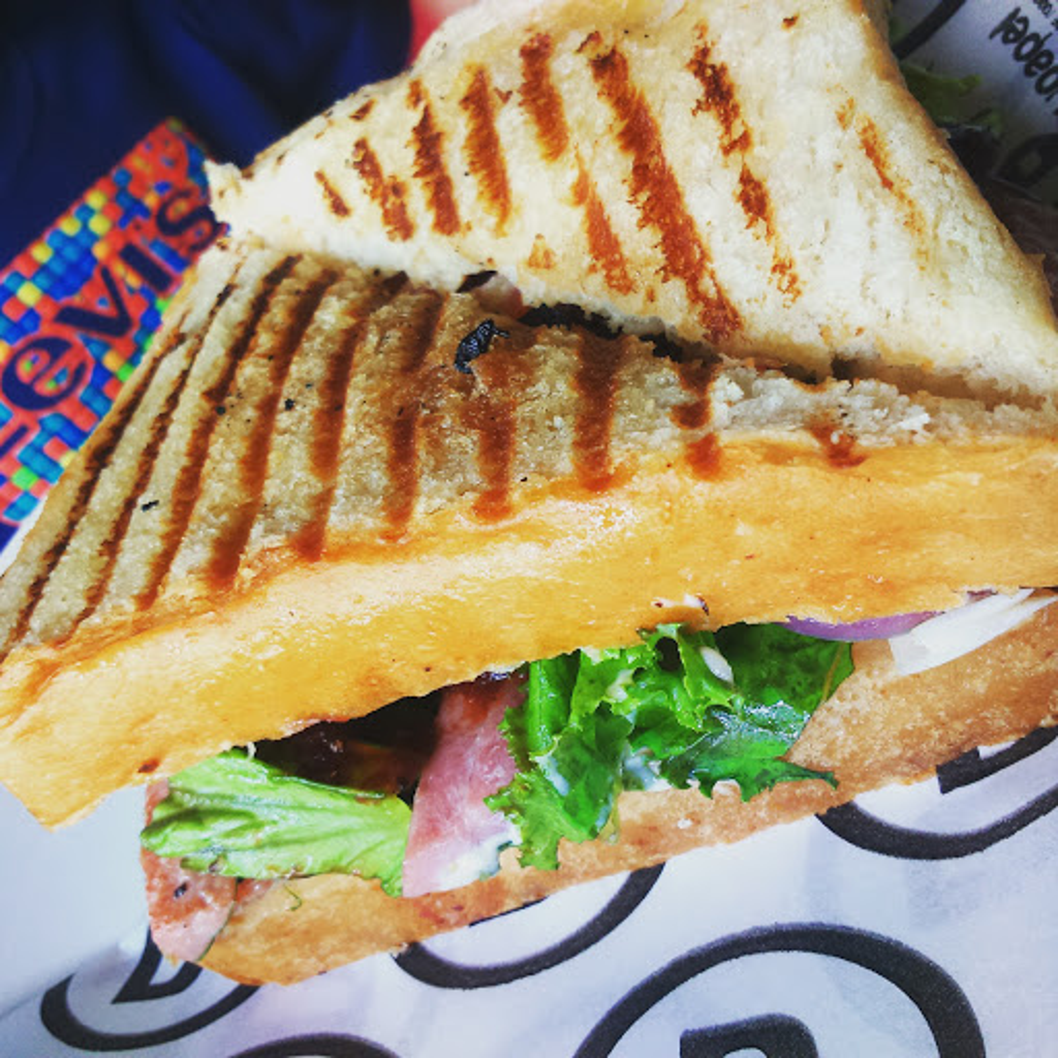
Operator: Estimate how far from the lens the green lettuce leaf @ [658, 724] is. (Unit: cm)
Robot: 18.8 centimeters
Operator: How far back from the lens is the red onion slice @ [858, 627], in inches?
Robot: 7.1 inches
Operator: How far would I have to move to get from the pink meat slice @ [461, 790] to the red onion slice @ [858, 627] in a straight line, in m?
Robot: 0.057 meters
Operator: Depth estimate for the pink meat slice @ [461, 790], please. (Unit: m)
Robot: 0.201 meters
